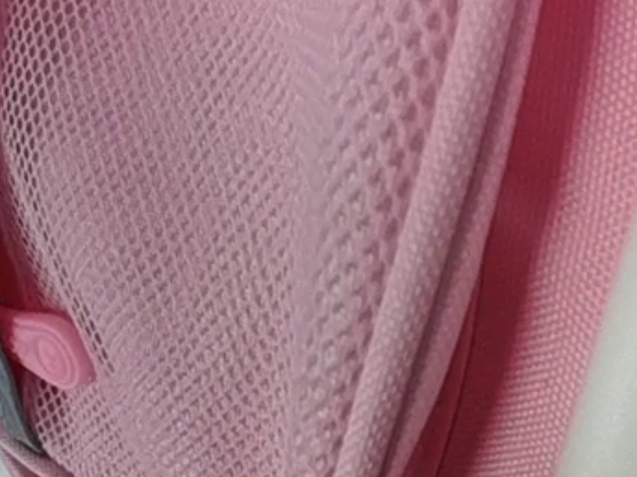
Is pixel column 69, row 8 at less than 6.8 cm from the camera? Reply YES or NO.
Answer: NO
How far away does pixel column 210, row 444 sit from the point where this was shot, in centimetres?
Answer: 8.8 cm
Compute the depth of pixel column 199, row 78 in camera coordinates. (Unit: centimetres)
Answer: 8.4 cm
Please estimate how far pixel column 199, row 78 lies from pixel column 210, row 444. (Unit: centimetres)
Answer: 5.2 cm
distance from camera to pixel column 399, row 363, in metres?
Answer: 0.068 m
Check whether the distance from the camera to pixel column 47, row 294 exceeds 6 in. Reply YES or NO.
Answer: NO
